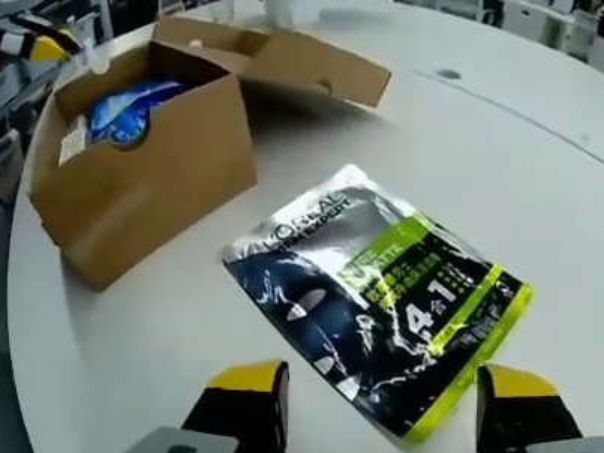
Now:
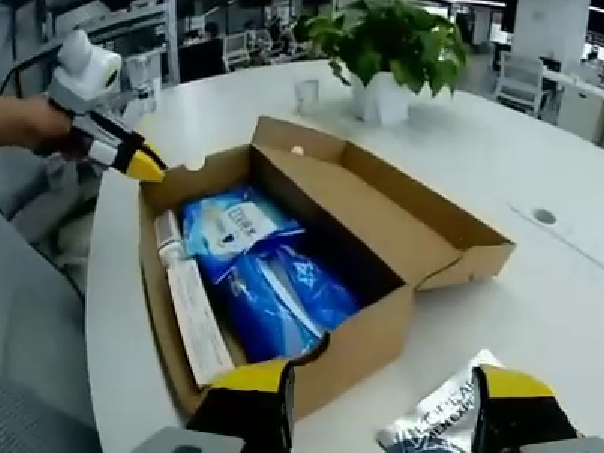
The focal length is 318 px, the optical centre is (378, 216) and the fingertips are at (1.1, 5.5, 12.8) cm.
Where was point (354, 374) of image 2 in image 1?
[205, 195]
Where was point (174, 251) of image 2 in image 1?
[76, 136]
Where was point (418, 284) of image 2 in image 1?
[244, 73]
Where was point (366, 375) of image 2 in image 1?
[222, 203]
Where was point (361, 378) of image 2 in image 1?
[217, 206]
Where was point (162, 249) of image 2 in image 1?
[67, 138]
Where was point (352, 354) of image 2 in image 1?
[191, 155]
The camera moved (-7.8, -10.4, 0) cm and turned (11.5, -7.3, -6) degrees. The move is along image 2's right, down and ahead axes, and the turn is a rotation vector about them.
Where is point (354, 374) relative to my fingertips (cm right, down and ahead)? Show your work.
Same point in image 1: (205, 195)
Lens distortion: too large to triangulate
Depth ≈ 20.5 cm
Right of the camera ≈ -1.7 cm
Down from the camera ≈ 11.1 cm
From the fingertips = (right, down, depth) - fingertips = (-1.7, 11.1, 20.5) - (1.1, 5.5, 12.8) = (-2.8, 5.6, 7.7) cm
Between the fingers? no
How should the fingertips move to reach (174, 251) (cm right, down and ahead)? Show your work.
Same point in image 1: (76, 136)
Lens distortion: too large to triangulate
Depth ≈ 26.8 cm
Right of the camera ≈ -20.3 cm
Down from the camera ≈ 3.4 cm
From the fingertips = (right, down, depth) - fingertips = (-20.3, 3.4, 26.8) - (1.1, 5.5, 12.8) = (-21.4, -2.1, 14.0) cm
Between the fingers? no
